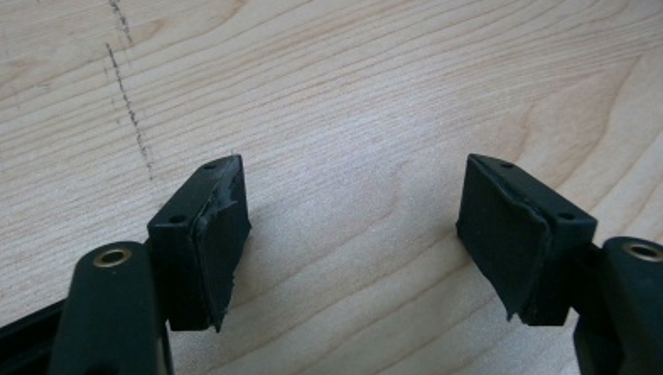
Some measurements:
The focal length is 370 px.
Which is further off, point 103,181 or point 565,247?
point 103,181
Find the distance between point 589,360 and the camera. No need to be exact. Say it as you would aloud.
six centimetres
I'm trying to tell which is farther from the camera, point 311,315 or point 576,208.
point 311,315
I'd like the distance from the camera to point 587,311. No need to be exact. Say it as you would aloud.
seven centimetres
depth of point 213,257
No need to be exact. Say it as you would aloud.
seven centimetres
